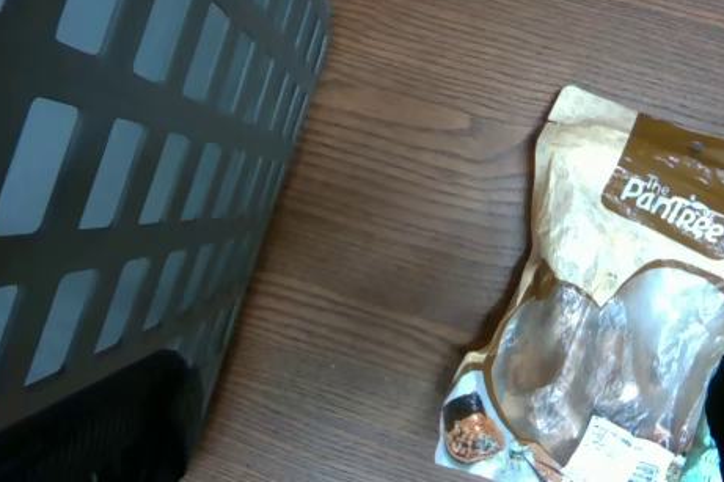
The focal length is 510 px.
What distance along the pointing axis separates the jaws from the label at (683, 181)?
Approximately 16.9 centimetres
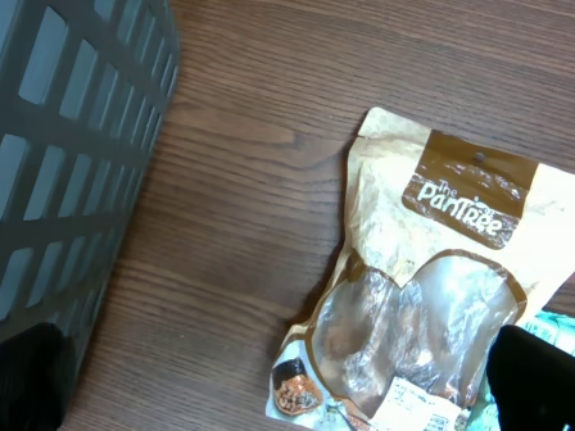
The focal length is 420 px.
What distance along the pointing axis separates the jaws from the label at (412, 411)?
Approximately 10.7 centimetres
